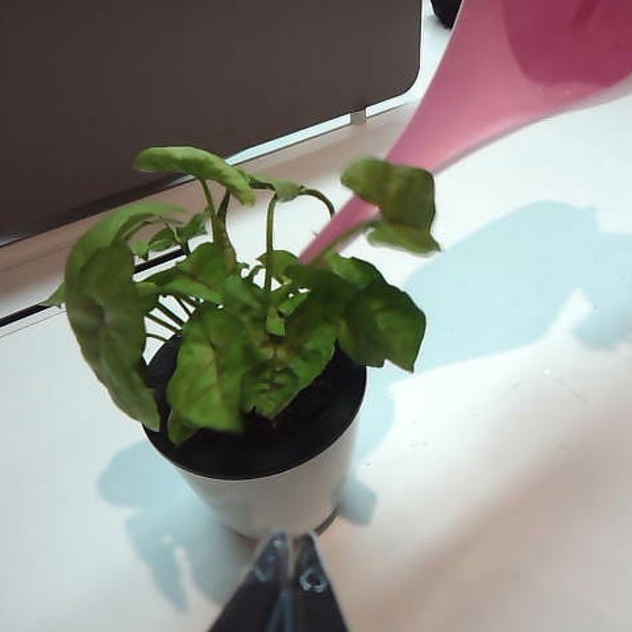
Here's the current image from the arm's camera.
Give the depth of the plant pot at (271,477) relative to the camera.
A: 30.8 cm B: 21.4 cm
A
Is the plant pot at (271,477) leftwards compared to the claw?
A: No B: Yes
B
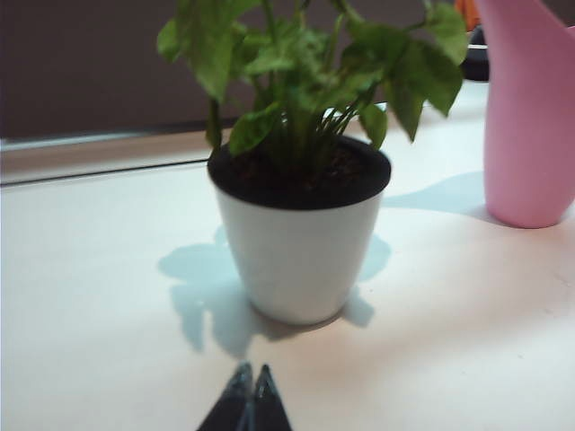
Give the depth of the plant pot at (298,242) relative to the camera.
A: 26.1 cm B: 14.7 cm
A
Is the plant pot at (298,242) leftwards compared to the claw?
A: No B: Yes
A
